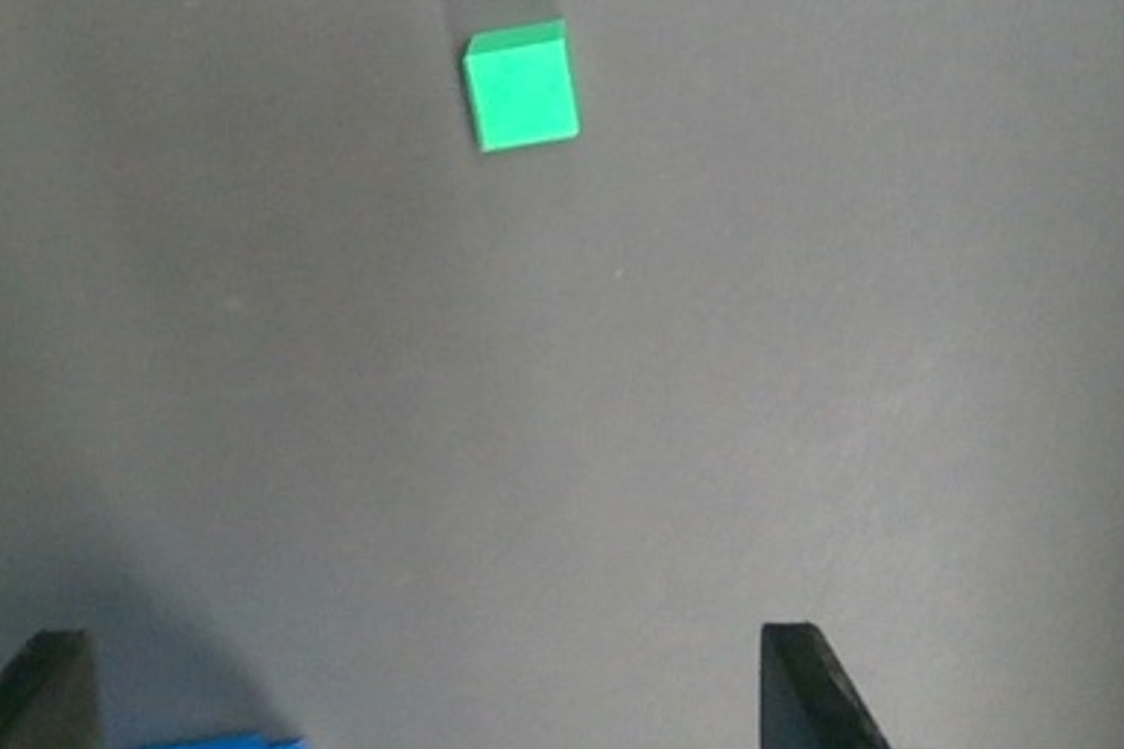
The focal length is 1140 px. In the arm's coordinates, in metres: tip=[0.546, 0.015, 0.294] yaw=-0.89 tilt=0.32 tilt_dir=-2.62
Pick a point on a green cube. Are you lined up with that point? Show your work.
Green cube: pixel (516, 68)
Where the gripper would land: (511, 148)
Offset right in the picture ≈ 0.003 m
Offset up in the picture ≈ 0.029 m
Picture right, in the arm's axes = (cos(yaw), sin(yaw)) = (cos(-0.89), sin(-0.89)) = (0.629, -0.777)
Picture up, in the arm's axes = (-sin(yaw), cos(yaw)) = (0.777, 0.629)
Move = offset right · picture right + offset up · picture up = 0.003 · (0.629, -0.777) + 0.029 · (0.777, 0.629) = (0.024, 0.016) m
Target = tip + move = (0.546, 0.015) + (0.024, 0.016) = (0.570, 0.031) m
Length of the move = √(0.024² + 0.016²) = 0.029 m
Lined up (within 0.02 m)? 0.029 ≥ 0.02, so no
